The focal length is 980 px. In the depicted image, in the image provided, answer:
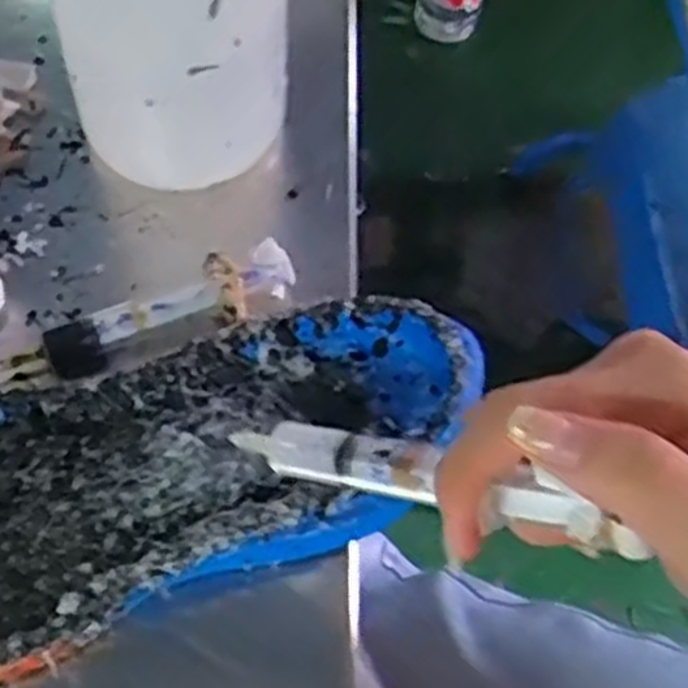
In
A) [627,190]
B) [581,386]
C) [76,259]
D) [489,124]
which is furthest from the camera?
[489,124]

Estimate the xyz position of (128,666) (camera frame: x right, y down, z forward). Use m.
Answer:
(-0.077, 0.115, 0.345)

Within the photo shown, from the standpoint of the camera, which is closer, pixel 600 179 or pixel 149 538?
pixel 149 538

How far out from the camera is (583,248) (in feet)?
4.383

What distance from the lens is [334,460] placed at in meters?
0.294

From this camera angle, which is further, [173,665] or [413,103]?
[413,103]

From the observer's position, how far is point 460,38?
1535 millimetres

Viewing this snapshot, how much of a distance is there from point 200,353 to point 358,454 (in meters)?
0.093

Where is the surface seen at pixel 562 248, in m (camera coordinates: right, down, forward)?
(0.295, -0.130, 1.368)

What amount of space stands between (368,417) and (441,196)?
120.3cm

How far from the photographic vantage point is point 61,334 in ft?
1.255

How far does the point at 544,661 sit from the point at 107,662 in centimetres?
27.8

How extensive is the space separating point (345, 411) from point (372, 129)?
1269mm

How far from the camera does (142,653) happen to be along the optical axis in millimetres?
347

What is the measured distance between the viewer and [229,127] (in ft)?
1.329

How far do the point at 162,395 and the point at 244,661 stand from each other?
10.0 cm

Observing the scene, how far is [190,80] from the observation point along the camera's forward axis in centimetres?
37.0

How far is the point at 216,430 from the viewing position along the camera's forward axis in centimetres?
34.6

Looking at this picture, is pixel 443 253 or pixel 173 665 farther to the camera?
pixel 443 253

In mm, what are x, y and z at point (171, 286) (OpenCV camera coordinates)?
(-75, -25, 419)

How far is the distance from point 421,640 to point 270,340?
0.289 metres

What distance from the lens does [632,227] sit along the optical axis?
120.9 centimetres

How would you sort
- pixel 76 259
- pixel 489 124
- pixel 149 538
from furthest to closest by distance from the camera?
pixel 489 124
pixel 76 259
pixel 149 538
